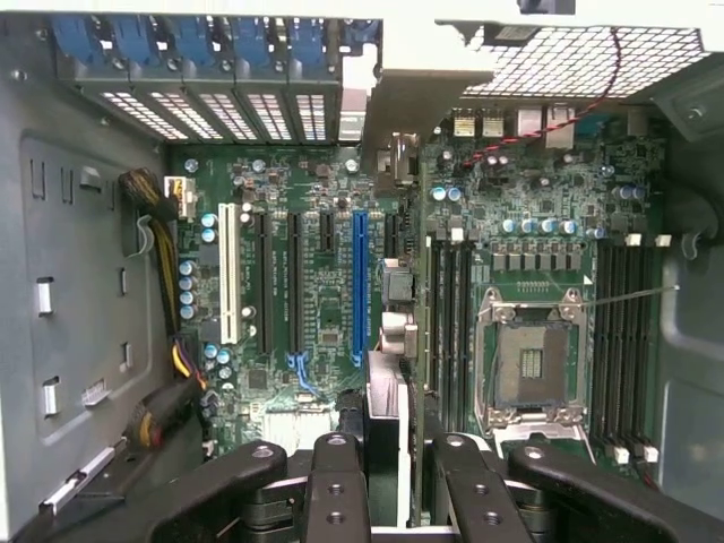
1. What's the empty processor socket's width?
4.7 cm
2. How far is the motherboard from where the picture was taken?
28.7 cm
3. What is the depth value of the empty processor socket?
29.9 cm
